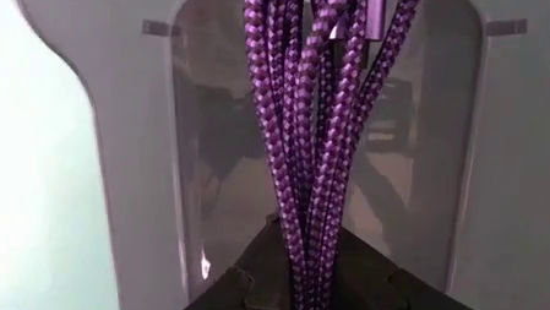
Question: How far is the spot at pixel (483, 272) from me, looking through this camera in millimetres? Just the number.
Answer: 178

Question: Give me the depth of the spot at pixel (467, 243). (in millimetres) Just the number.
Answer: 174

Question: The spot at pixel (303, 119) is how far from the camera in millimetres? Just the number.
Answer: 89

